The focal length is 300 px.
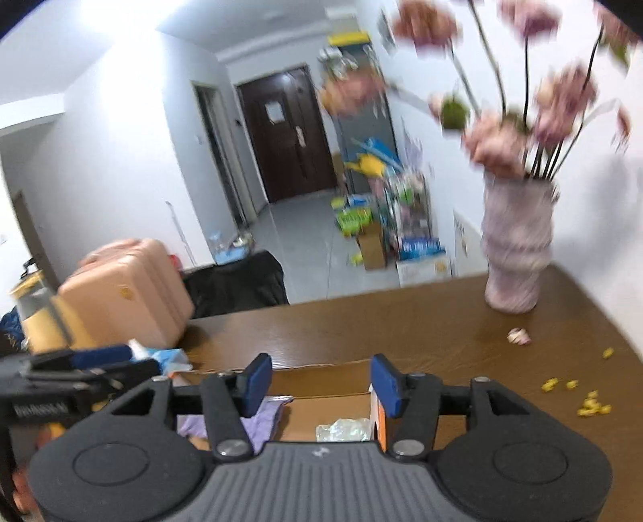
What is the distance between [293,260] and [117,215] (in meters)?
1.981

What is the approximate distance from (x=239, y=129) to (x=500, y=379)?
181.09 inches

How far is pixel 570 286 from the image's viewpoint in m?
0.467

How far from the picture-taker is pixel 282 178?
4.477 m

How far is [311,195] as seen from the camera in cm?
461.4

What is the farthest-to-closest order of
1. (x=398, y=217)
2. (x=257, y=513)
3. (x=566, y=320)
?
(x=398, y=217) > (x=566, y=320) > (x=257, y=513)

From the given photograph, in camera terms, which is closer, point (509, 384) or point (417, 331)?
point (509, 384)

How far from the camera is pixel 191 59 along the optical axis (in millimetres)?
2504

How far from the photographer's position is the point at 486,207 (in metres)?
0.425

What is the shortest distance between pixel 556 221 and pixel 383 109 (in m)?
2.443

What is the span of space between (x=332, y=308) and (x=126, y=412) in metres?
0.550

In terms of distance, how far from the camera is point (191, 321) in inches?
27.59

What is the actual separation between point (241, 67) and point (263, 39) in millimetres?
611

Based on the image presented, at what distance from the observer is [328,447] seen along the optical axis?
0.057 metres

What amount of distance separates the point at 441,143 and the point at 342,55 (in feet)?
5.651

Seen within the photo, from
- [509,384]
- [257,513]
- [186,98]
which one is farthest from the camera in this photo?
[186,98]

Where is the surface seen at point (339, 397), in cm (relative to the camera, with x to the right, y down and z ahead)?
(2.4, 15.6, 41.3)

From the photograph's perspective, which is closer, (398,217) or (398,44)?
(398,44)

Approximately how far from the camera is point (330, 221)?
338.1 cm

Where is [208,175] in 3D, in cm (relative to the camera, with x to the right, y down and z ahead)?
(-125.2, -124.9, 293.4)

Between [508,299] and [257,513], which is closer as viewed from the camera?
[257,513]

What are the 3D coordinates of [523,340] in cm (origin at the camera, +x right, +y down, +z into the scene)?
(32.0, 8.1, 39.6)

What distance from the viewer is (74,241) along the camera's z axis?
2706mm
